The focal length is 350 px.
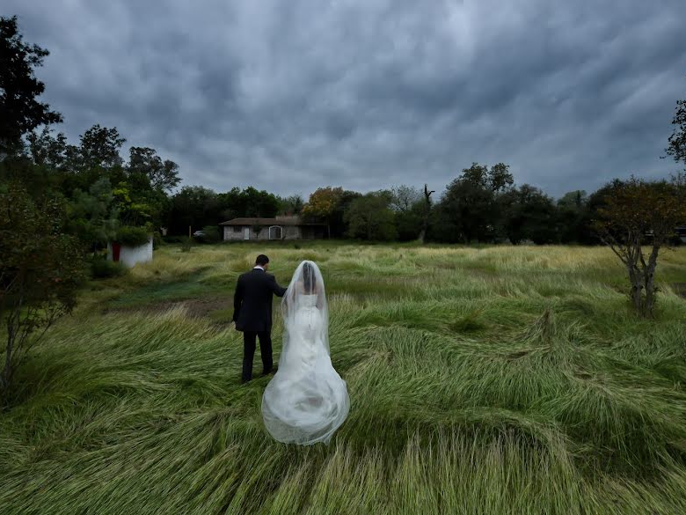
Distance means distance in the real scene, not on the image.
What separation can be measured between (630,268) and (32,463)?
8716mm

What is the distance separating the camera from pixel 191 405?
3.57 metres

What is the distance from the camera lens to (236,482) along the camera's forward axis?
99.3 inches

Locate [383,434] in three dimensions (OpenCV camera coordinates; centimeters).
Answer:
(35, 147, 289)

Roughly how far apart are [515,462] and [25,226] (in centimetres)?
466

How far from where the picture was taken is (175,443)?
9.59 feet

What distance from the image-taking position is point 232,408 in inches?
134

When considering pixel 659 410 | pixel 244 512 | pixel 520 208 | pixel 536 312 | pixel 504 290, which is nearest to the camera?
pixel 244 512

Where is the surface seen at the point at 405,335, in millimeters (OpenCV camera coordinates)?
(952, 1186, 5248)

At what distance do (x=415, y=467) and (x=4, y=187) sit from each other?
812cm

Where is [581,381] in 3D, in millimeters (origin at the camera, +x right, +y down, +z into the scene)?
(2529, 1310, 3562)

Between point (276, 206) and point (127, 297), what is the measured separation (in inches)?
1914

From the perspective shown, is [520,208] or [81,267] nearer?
[81,267]

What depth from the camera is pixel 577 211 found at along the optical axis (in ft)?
119

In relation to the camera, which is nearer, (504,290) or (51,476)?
(51,476)

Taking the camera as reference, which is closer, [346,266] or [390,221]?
[346,266]

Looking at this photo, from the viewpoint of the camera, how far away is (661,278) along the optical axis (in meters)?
11.3

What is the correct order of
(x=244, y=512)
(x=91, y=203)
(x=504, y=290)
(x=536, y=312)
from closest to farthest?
(x=244, y=512), (x=536, y=312), (x=504, y=290), (x=91, y=203)

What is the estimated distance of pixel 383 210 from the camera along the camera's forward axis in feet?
138

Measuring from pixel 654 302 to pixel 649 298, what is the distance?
0.40 metres

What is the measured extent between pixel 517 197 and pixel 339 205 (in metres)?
22.9

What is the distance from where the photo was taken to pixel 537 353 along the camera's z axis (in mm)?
4444

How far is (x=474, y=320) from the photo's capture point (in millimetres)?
5875
